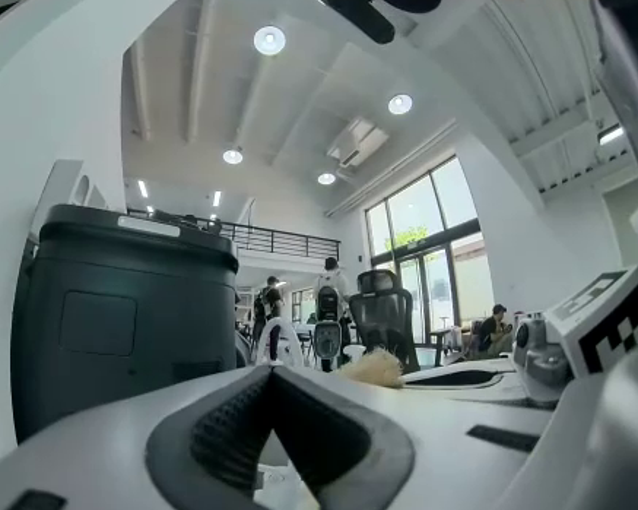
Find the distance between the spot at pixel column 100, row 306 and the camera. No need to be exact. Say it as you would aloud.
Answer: Thirty centimetres.
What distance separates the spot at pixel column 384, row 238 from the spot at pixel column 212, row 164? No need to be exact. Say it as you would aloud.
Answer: Five hundred six centimetres.
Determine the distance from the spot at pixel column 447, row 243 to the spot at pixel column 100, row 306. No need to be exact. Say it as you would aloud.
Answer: Five hundred sixty-two centimetres.
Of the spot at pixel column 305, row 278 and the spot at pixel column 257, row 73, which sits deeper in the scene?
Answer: The spot at pixel column 305, row 278.
